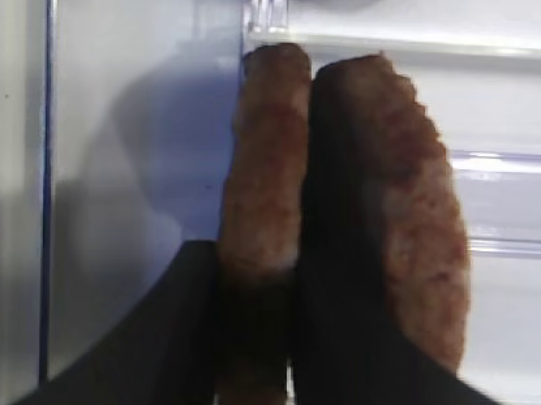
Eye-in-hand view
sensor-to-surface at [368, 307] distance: 3.7 inches
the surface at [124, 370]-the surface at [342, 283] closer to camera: The surface at [124, 370]
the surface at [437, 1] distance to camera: 7.7 inches
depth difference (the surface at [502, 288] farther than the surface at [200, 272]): 4.5 inches
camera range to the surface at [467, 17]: 7.8 inches
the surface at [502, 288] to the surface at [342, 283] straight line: 5.4 inches
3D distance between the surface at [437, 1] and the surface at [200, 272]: 5.3 inches
